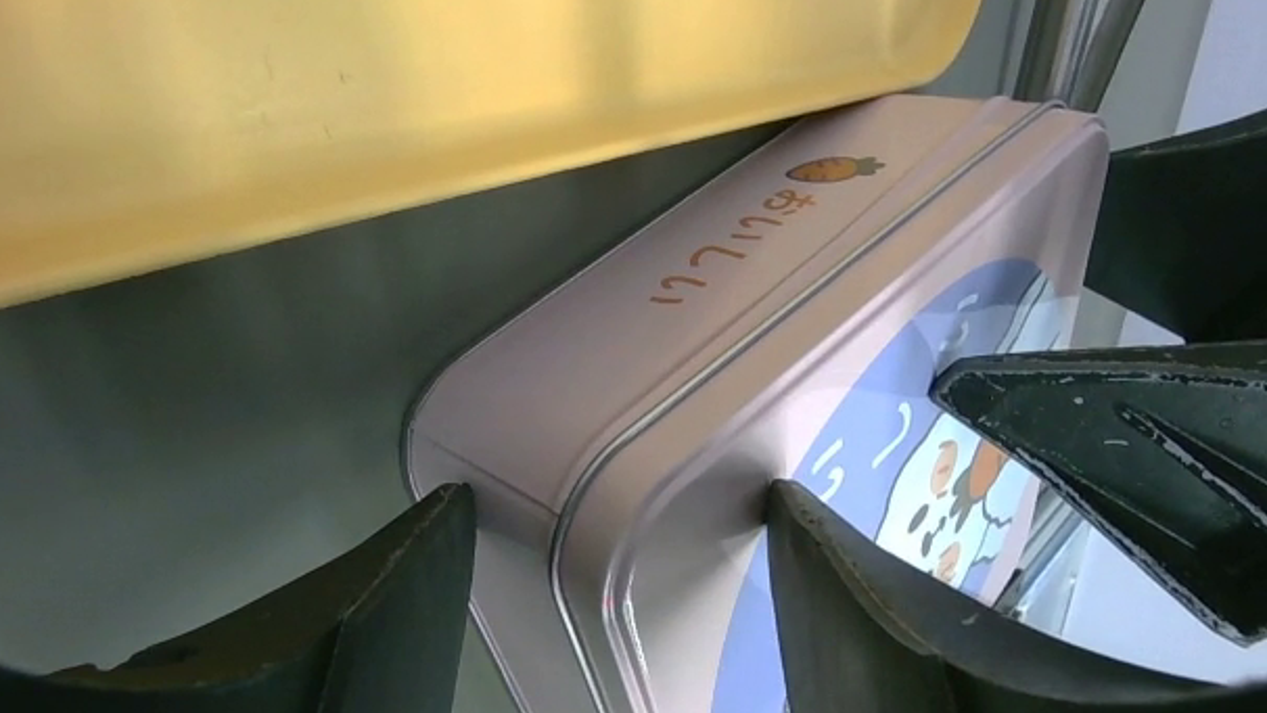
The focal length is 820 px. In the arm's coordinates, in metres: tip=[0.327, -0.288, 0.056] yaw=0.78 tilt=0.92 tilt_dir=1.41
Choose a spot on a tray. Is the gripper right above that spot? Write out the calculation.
Tray: at (222, 72)
Going straight down, the gripper lands at: (618, 501)
Error right in the image ≈ -0.044 m
Error up in the image ≈ 0.074 m
Image right, in the arm's axes = (cos(yaw), sin(yaw)) = (cos(0.78), sin(0.78)) = (0.711, 0.703)
Image up, in the arm's axes = (-sin(yaw), cos(yaw)) = (-0.703, 0.711)
Move = error right × image right + error up × image up = -0.044 × (0.711, 0.703) + 0.074 × (-0.703, 0.711) = (-0.083, 0.022) m
Target = tip + move = (0.327, -0.288) + (-0.083, 0.022) = (0.244, -0.266) m
Distance to move = √((-0.083)² + 0.022²) = 0.086 m
Lined up (within 0.02 m)? 0.086 ≥ 0.02, so no
